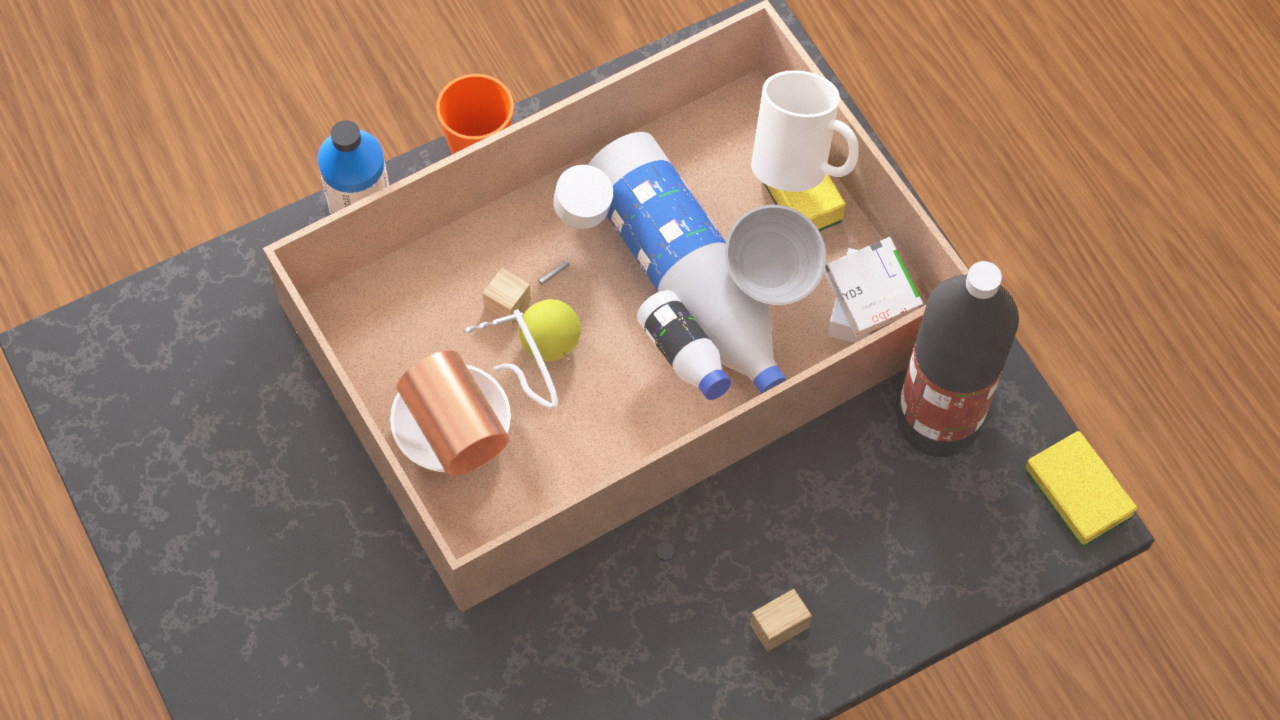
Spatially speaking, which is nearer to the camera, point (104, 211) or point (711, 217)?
point (711, 217)

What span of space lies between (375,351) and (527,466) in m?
0.207

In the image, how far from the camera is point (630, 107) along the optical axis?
7.647ft

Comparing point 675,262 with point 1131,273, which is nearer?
point 675,262

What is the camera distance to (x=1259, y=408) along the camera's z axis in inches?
122.75

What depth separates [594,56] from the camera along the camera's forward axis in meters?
3.372

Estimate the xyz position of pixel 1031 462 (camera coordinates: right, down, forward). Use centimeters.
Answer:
(39.6, 10.4, 218.5)

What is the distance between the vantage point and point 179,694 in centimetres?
209.7

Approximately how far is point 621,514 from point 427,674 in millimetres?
247

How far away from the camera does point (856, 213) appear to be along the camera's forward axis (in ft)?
7.662

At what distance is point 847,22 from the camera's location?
3405 mm

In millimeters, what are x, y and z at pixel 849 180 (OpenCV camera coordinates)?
(226, -193, 2328)

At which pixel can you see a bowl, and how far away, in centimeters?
(775, 254), 222.2 centimeters

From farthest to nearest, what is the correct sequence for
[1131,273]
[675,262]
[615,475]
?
1. [1131,273]
2. [675,262]
3. [615,475]

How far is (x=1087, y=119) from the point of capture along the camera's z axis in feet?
10.925

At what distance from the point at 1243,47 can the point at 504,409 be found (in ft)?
5.579

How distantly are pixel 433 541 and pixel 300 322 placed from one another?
29.0cm

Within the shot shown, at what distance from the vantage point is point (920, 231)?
2.218 meters
